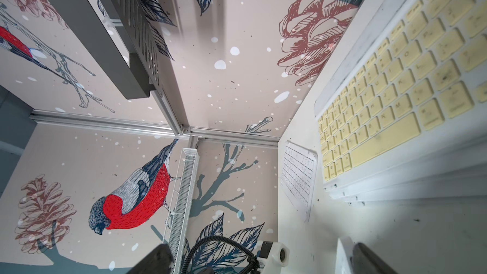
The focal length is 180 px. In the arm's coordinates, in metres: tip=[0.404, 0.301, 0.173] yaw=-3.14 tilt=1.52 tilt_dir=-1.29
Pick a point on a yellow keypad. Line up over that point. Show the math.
Yellow keypad: pixel (455, 98)
Spot straight below the gripper: (344, 259)
Error right in the image ≈ 0.063 m
Error up in the image ≈ 0.074 m
Image right, in the arm's axes = (cos(yaw), sin(yaw)) = (cos(-3.14), sin(-3.14)) = (-1.000, -0.002)
Image up, in the arm's axes = (-sin(yaw), cos(yaw)) = (0.002, -1.000)
Move = error right × image right + error up × image up = 0.063 × (-1.000, -0.002) + 0.074 × (0.002, -1.000) = (-0.063, -0.074) m
New position = tip + move = (0.404, 0.301) + (-0.063, -0.074) = (0.341, 0.227) m
Distance to move = √((-0.063)² + (-0.074)²) = 0.097 m
Lined up already (within 0.02 m)? 0.097 ≥ 0.02, so no
